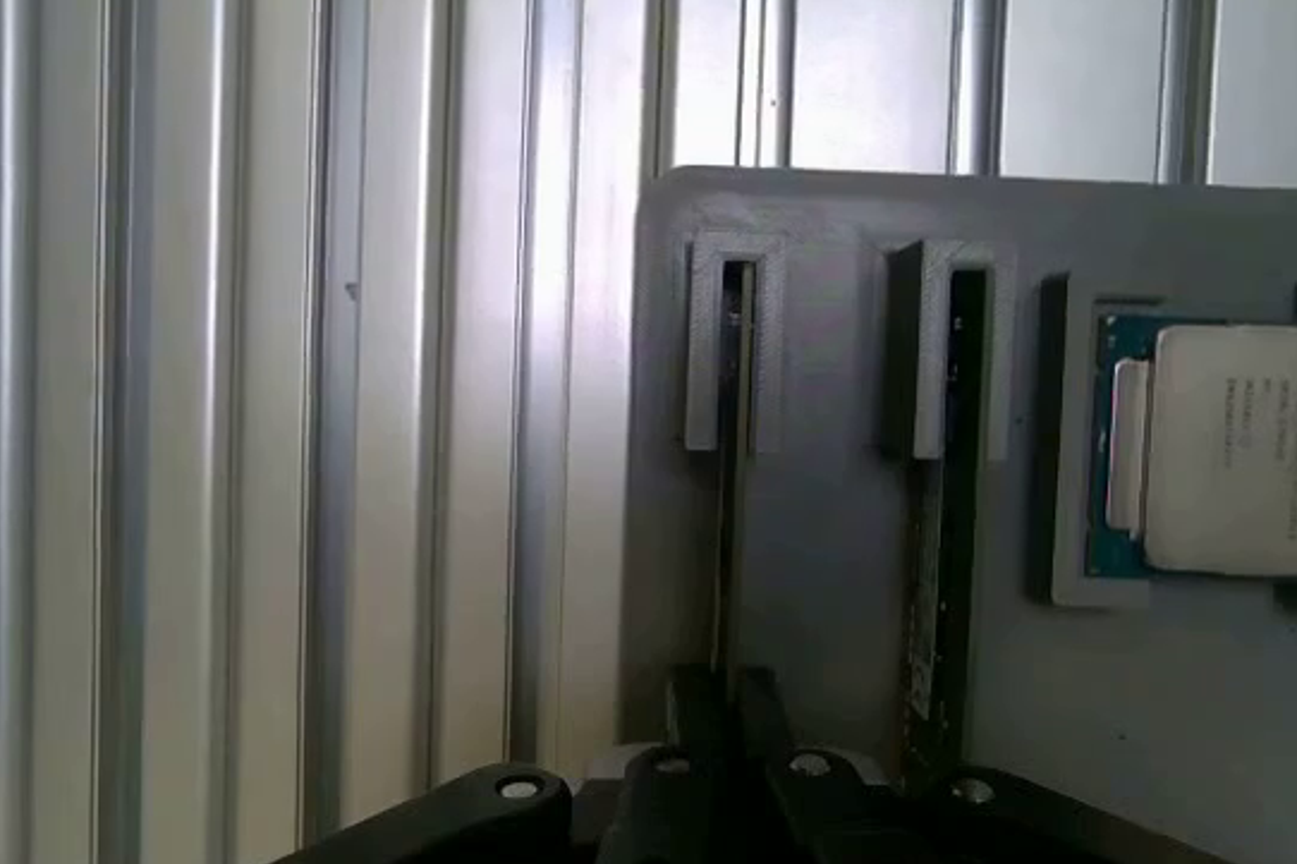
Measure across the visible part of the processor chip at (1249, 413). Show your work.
Actual size ~ 4.2 cm
Endpoints: (1244, 575), (1252, 326)
Apparent size = sqrt((1252 - 1244)**2 + (575 - 326)**2) = 249 px
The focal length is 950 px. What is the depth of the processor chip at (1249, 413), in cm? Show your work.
Distance from the camera = focal length * actual size / apparent size = 950 * 4.2 / 249 = 16.0 cm
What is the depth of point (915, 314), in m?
0.15
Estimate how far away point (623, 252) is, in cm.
17.9
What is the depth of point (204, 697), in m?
0.18
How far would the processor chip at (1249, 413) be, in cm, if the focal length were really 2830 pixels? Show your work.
Distance from the camera = focal length * actual size / apparent size = 2830 * 4.2 / 249 = 47.7 cm
